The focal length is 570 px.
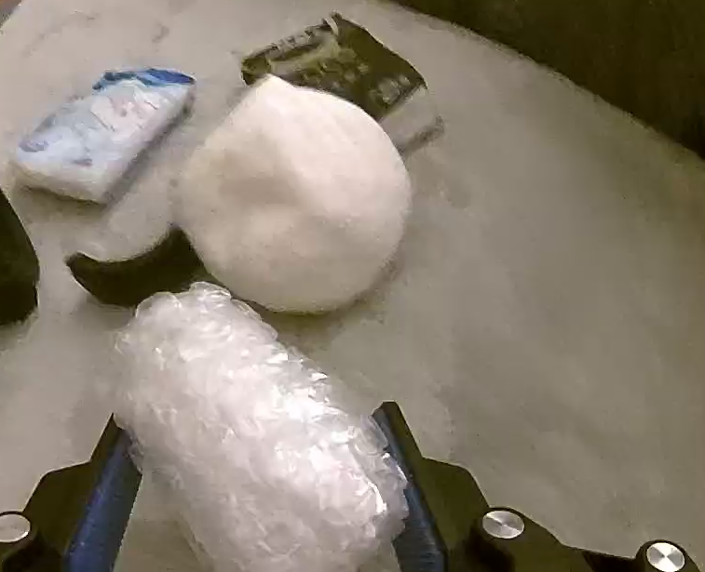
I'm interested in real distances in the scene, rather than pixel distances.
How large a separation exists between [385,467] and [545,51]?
0.192m

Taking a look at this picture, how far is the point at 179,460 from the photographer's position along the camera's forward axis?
3.60 inches

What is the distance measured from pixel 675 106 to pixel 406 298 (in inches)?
4.99

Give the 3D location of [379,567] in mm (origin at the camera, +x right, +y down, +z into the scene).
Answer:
(8, 67, 124)

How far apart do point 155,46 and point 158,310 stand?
21.6cm

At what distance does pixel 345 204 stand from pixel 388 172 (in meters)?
0.019

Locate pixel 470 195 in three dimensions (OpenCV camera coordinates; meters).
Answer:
(0.040, -0.030, 0.188)

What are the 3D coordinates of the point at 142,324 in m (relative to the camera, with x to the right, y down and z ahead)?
(-0.041, 0.008, 0.107)

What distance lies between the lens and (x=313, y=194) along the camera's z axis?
145 mm

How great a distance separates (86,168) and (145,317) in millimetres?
111

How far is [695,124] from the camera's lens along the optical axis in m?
0.177

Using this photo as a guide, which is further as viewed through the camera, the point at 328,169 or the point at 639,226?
the point at 639,226

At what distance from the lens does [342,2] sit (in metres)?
0.272

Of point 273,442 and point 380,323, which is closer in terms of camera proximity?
point 273,442

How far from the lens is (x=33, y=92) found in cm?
26.3

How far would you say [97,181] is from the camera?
0.624 feet

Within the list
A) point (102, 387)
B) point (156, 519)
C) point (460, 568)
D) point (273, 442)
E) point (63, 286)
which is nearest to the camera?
point (460, 568)

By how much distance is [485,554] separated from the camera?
0.244 feet

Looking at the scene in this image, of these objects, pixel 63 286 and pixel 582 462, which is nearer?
pixel 582 462

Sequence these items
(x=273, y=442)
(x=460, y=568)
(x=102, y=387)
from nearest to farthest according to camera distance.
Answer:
(x=460, y=568) < (x=273, y=442) < (x=102, y=387)

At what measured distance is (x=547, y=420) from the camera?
0.465ft

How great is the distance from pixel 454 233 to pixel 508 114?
64mm

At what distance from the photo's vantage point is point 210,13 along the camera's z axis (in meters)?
0.283
